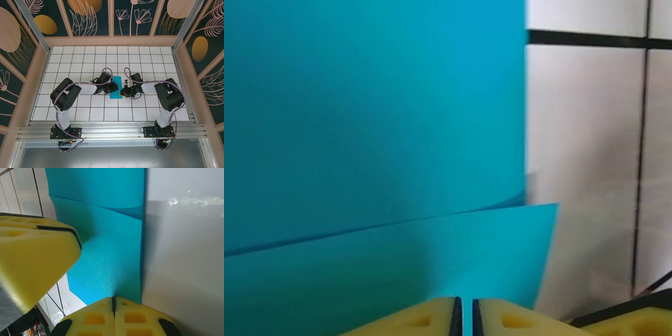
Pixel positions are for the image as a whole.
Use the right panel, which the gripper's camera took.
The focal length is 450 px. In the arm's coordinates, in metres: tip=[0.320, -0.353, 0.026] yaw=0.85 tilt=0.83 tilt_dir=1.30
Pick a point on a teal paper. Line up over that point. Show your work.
Teal paper: pixel (303, 47)
Going straight down, the gripper lands at: (424, 296)
Error right in the picture ≈ -0.026 m
Error up in the picture ≈ 0.054 m
Picture right, in the arm's axes = (cos(yaw), sin(yaw)) = (cos(0.85), sin(0.85)) = (0.660, 0.751)
Picture up, in the arm's axes = (-sin(yaw), cos(yaw)) = (-0.751, 0.660)
Move = error right × picture right + error up × picture up = -0.026 × (0.660, 0.751) + 0.054 × (-0.751, 0.660) = (-0.058, 0.016) m
New position = tip + move = (0.320, -0.353) + (-0.058, 0.016) = (0.262, -0.337) m
Length of the move = √((-0.058)² + 0.016²) = 0.060 m
Lined up before the move (within 0.02 m)? 0.060 ≥ 0.02, so no
